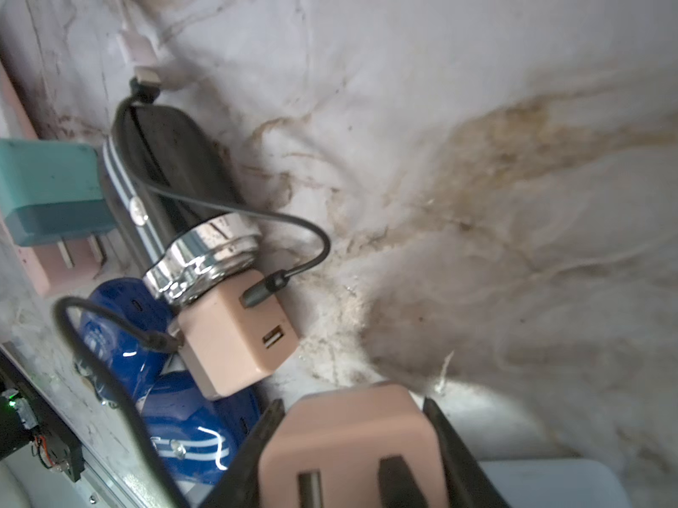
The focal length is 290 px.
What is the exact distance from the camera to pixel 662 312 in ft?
0.225

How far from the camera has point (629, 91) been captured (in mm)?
62

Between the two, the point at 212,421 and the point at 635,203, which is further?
the point at 212,421

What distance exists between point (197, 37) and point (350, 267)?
106 millimetres

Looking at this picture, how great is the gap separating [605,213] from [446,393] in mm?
73

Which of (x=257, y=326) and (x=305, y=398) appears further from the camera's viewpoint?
(x=257, y=326)

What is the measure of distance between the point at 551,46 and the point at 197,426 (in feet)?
0.609

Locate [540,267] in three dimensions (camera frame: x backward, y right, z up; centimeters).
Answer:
(-7.9, 5.8, -0.4)

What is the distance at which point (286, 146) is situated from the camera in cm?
11.0

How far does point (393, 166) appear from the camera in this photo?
92mm

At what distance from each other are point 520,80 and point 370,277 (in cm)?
7.1

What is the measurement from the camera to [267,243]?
0.127m

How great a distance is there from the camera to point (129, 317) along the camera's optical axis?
0.514 ft

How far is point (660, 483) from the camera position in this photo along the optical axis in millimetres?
78

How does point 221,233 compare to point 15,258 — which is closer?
point 221,233

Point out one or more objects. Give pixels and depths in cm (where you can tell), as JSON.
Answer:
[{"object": "thin black cable", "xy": [218, 206]}, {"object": "pink adapter", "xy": [350, 427], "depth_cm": 6.3}]

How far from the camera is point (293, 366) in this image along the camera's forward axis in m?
0.139

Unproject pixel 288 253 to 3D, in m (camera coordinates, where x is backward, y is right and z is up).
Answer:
(-0.123, -0.021, 0.000)
